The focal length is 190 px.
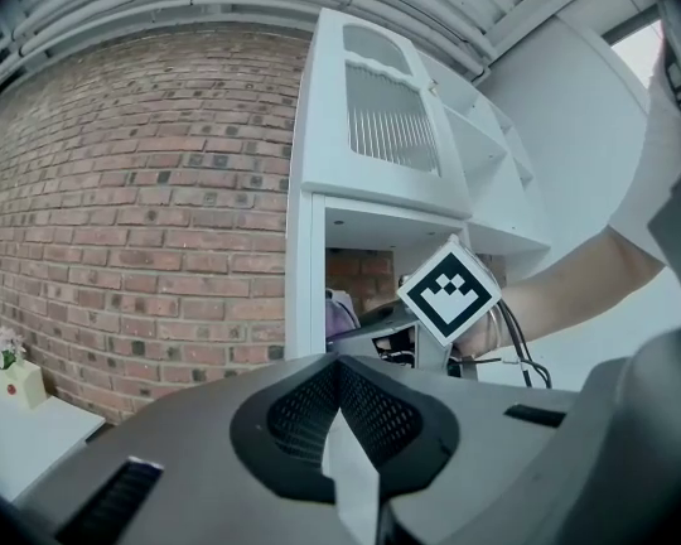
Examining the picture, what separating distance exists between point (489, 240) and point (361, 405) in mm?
590

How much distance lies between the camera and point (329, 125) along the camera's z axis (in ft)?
0.704

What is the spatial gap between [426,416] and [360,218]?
9.62 inches

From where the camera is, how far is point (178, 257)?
40.2 centimetres

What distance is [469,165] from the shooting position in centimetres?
57.3

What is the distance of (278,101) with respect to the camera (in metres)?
0.513

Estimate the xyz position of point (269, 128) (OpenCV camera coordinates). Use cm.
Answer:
(-23.5, -46.8, 50.0)

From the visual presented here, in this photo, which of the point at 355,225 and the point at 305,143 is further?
the point at 355,225

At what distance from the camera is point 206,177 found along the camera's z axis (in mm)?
433

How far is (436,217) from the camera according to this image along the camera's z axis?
281 mm

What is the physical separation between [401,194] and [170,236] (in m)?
0.551

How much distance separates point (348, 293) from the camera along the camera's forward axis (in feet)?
1.829

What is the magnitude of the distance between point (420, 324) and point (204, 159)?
2.147 ft

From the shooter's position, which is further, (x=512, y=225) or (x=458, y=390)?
(x=512, y=225)

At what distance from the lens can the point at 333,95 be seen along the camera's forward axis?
8.69 inches

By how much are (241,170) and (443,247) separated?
56.3 centimetres

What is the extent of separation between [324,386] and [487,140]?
75.7 cm

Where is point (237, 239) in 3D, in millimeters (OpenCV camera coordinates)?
(-270, -85, 459)

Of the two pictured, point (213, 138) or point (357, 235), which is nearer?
point (357, 235)

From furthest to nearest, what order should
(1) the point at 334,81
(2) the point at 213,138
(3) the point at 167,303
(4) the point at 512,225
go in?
(4) the point at 512,225, (2) the point at 213,138, (3) the point at 167,303, (1) the point at 334,81

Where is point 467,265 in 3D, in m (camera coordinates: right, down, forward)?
(0.102, -0.004, 0.137)

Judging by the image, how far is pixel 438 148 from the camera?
0.289m

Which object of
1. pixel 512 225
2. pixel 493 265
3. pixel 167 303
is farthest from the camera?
pixel 493 265
